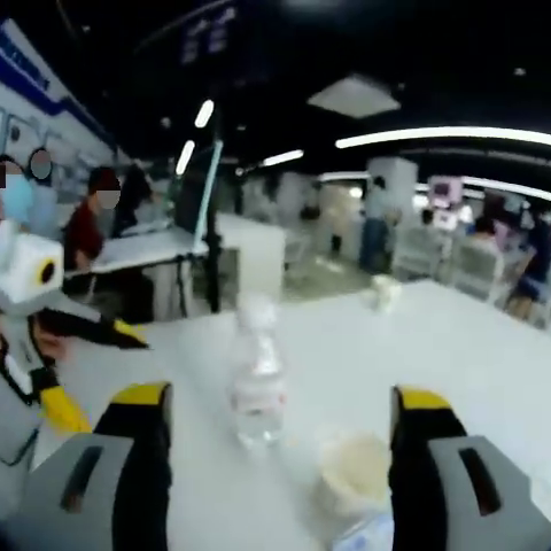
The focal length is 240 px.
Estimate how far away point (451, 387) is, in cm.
30.8
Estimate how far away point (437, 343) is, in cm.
44.1
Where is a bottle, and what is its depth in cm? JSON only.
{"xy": [260, 390], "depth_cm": 19.9}
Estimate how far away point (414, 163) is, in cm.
439.6
